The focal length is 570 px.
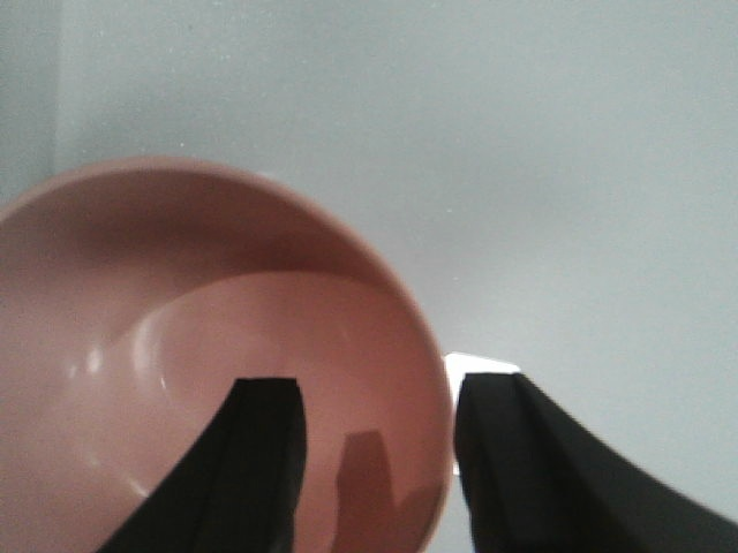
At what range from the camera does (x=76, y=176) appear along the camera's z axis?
128 mm

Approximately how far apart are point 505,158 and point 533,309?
0.052 meters

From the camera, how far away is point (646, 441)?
7.78 inches

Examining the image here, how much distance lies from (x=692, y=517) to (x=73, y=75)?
193 millimetres

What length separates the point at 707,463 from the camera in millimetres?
198

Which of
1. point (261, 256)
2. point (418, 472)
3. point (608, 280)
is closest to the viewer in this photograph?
point (418, 472)

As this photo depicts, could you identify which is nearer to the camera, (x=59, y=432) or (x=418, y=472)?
(x=418, y=472)

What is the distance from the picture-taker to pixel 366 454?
16.5 centimetres

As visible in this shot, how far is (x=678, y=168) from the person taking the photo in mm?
185

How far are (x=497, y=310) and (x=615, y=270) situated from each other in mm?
41

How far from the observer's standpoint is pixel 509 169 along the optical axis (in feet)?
0.611

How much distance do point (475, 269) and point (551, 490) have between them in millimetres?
116

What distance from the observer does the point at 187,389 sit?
0.187 metres

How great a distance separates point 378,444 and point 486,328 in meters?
0.057

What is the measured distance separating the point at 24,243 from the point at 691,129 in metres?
0.196

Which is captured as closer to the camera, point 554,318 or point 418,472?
point 418,472

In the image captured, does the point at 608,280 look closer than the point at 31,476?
No

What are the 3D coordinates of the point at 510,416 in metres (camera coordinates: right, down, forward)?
(0.024, 0.026, 0.096)

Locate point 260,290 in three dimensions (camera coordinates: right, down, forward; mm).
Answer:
(-33, 9, 177)

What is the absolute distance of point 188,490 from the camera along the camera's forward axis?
0.078 metres

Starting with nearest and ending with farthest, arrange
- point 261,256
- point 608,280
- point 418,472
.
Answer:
point 418,472
point 261,256
point 608,280

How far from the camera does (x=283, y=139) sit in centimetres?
18.1

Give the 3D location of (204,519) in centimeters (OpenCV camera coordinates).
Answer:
(-2.1, 3.3, 7.3)
